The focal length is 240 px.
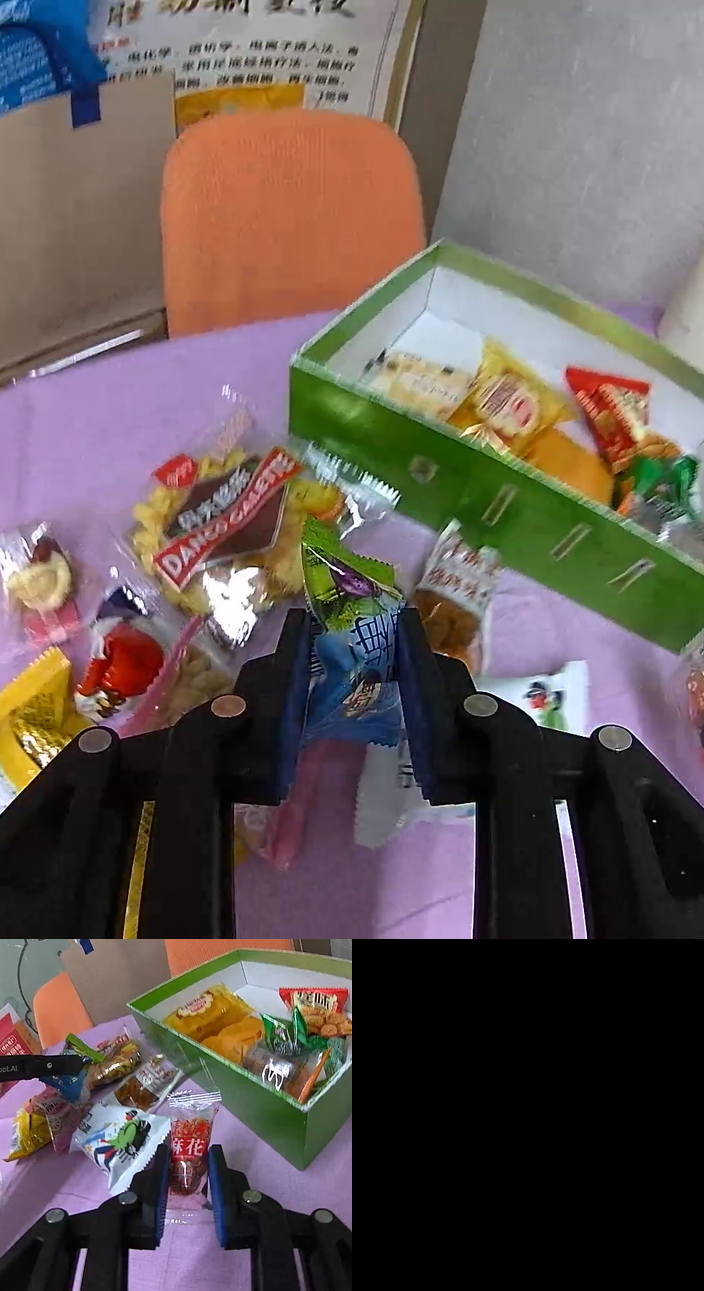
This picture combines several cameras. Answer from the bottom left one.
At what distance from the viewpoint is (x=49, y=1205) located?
8.27 inches

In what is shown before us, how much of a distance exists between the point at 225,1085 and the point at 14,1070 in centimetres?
14.9

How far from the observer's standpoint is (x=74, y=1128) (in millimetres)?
257

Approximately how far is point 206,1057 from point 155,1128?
73 mm

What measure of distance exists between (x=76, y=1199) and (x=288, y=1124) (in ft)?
0.64

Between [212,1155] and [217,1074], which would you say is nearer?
[212,1155]

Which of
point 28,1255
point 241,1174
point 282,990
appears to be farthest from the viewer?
point 282,990

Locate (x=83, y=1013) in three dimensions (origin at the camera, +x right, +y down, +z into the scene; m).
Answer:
(-0.374, -0.390, 0.832)

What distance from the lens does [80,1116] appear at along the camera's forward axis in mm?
259

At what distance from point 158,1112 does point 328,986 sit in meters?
0.26

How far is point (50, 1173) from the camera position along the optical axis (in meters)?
0.24

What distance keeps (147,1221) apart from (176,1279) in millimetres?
92

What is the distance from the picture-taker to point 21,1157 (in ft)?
0.88

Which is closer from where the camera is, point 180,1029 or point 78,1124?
point 180,1029

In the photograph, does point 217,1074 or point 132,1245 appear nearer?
point 132,1245

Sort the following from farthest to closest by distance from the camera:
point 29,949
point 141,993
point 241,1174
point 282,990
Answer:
point 29,949
point 141,993
point 282,990
point 241,1174

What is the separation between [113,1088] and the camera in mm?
296

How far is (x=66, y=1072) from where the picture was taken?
200 millimetres

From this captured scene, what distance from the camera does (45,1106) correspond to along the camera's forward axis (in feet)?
0.81

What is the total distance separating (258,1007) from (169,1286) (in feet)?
1.10

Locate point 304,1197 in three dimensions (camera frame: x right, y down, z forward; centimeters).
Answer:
(8.2, 5.6, 13.2)

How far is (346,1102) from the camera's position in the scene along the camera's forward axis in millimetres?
123

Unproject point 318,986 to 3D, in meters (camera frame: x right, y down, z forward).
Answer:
(0.181, -0.161, 0.231)
